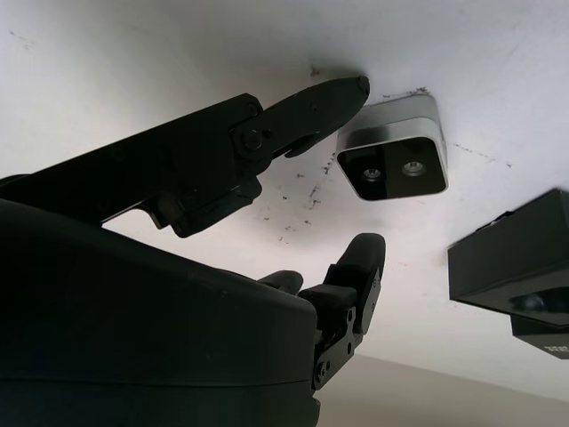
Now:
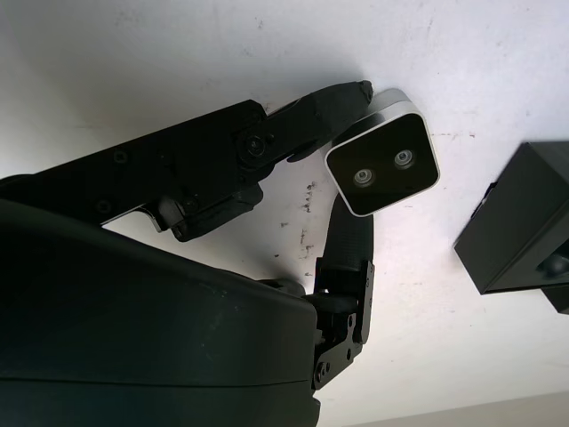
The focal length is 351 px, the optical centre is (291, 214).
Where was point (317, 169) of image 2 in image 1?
hidden
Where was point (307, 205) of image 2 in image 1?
[325, 169]
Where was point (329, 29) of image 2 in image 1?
[404, 23]
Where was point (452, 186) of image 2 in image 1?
[470, 200]
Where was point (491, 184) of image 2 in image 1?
[506, 212]
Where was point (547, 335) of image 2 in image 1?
[501, 340]
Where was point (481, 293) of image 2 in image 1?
[452, 298]
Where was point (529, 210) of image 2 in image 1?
[526, 252]
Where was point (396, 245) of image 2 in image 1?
[395, 228]
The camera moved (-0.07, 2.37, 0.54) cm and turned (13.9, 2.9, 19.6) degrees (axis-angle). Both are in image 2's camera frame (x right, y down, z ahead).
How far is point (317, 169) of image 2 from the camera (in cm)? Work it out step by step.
In image 1: hidden, so can't triangulate
Depth by eye ≈ 17.6 cm
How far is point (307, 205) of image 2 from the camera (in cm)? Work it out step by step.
In image 1: (325, 169)
Lens distortion: small
With the camera's turn undone = (325, 169) rotated by (-13.9, -2.9, -19.6) degrees = (305, 247)
Parallax in y = 247 - 205 = 42 px
Pixels from centre = 247 - 214 = 33 px
Depth = (focal length * move down - pixels from centre * move ahead) / parallax = (351 * 2.37 - 33 * 0.54) / 42 = (831.87 - 17.82) / 42 = 814.05 / 42 = 19.4 cm
